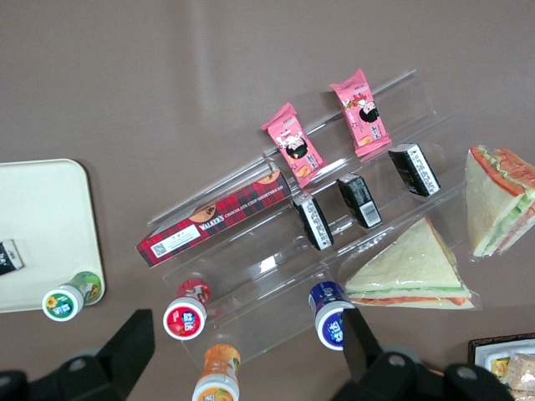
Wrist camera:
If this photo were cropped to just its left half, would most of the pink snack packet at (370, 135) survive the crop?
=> No.
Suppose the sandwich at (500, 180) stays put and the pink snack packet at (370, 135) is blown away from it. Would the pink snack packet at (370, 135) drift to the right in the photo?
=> No.
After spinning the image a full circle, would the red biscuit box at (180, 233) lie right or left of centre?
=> Left.
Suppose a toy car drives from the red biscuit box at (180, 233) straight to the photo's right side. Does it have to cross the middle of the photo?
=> Yes.
